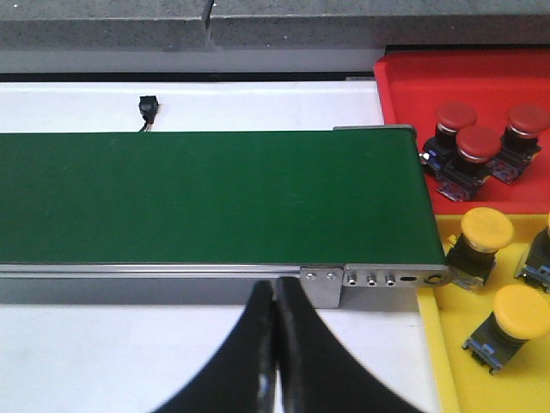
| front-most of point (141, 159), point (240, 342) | point (240, 342) |
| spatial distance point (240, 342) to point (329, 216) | 27.3 centimetres |
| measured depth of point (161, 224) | 35.2 centimetres |
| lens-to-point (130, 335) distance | 36.7 centimetres |
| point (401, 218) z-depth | 34.4 centimetres |
